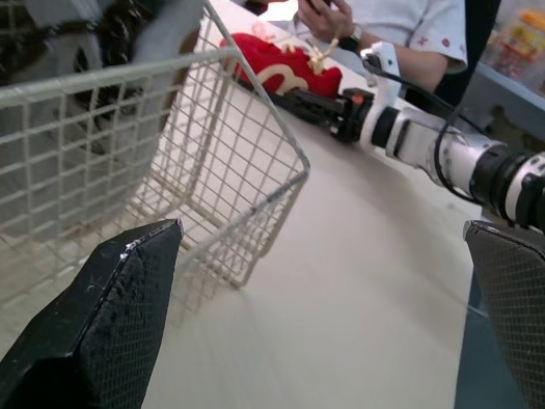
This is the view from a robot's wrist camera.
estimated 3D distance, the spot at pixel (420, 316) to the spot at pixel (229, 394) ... 0.177 m
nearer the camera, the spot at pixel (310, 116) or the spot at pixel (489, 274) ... the spot at pixel (489, 274)
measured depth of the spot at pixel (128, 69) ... 0.166 m
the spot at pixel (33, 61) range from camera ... 0.167 m
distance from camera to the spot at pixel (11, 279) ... 0.238 m
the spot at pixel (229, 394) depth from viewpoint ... 0.231 m
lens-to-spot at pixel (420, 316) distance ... 0.332 m
